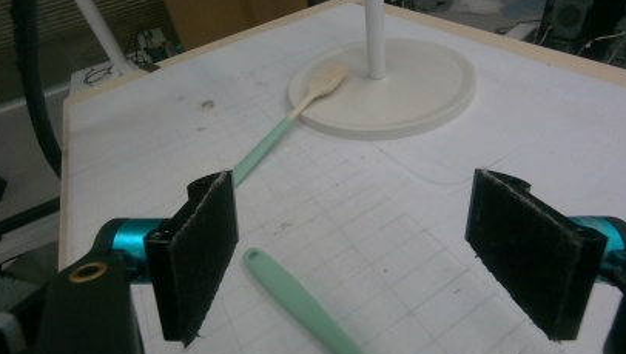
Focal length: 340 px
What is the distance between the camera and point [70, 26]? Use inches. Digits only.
84.3
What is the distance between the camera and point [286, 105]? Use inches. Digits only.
15.4
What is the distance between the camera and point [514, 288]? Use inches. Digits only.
3.2
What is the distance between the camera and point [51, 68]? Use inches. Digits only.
88.0
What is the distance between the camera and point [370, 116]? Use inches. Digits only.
12.9
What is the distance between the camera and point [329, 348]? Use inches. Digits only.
7.4
